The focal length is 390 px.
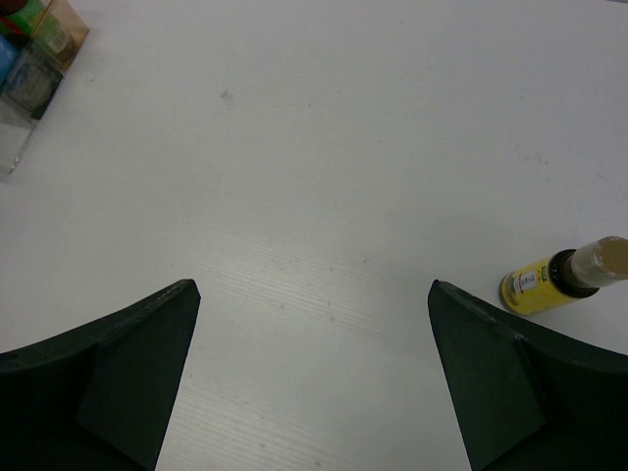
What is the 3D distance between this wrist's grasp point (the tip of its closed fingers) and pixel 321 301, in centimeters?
24.9

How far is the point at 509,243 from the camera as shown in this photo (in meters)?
0.39

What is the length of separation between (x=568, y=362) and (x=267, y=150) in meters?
0.41

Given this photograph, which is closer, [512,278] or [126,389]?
[126,389]

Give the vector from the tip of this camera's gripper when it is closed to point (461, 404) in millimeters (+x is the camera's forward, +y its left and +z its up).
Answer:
(-34, -45, -30)

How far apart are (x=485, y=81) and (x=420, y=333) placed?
30.2 cm

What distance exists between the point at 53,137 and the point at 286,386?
42.8cm

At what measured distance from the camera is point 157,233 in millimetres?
436

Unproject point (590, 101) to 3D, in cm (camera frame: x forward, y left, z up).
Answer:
(43.0, -31.5, 14.9)

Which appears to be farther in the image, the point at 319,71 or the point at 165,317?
the point at 319,71

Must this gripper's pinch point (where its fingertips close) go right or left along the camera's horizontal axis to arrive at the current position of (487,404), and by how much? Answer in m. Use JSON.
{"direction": "right", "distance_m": 0.045}

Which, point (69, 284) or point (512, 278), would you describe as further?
point (69, 284)

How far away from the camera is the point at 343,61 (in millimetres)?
481

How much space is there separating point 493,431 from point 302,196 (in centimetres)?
35.3

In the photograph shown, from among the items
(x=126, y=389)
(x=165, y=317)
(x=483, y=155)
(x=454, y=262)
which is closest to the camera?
(x=126, y=389)

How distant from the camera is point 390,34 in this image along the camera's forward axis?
0.49 m

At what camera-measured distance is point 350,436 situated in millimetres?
353

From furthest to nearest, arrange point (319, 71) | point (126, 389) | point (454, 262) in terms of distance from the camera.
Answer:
point (319, 71), point (454, 262), point (126, 389)

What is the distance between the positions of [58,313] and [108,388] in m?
0.41

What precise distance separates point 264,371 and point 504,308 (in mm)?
242

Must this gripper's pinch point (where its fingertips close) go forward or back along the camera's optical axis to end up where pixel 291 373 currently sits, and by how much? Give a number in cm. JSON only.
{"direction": "forward", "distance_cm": 22.6}

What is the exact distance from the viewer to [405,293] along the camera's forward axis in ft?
1.27

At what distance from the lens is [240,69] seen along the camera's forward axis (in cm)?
49.4

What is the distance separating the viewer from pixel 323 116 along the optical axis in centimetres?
45.9

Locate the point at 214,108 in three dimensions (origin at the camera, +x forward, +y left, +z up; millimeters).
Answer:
(479, 120, 156)

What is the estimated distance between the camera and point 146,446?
0.348ft

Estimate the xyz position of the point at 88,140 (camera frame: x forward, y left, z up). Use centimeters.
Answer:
(48.6, 28.1, 11.8)
